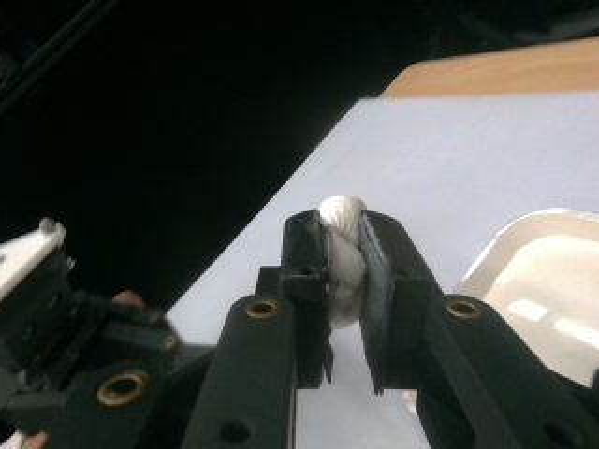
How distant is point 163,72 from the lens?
2.940 feet

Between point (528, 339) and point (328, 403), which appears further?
point (328, 403)

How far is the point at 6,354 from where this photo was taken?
17.7 centimetres

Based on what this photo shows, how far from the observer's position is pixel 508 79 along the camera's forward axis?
1.403ft

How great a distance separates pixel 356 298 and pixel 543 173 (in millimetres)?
264

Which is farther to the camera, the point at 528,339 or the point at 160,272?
the point at 160,272

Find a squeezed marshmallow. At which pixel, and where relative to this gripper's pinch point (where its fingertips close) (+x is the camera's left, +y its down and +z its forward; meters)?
(343, 257), offset (-0.002, 0.001, -0.016)

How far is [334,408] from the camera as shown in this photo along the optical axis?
0.277 metres

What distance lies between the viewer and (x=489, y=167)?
33.3 cm

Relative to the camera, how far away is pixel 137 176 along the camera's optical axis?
0.947 m

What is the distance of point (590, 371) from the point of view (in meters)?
0.197

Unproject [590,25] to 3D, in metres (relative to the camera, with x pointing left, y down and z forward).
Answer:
(-0.894, -0.613, 1.242)

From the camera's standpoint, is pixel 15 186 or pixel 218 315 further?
pixel 15 186

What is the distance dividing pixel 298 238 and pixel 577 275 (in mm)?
210

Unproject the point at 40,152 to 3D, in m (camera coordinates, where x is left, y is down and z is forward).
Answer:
(0.568, -0.158, 0.885)

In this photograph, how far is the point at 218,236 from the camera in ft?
3.468

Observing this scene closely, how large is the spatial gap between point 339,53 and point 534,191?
0.878 m

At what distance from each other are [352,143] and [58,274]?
1.261 ft
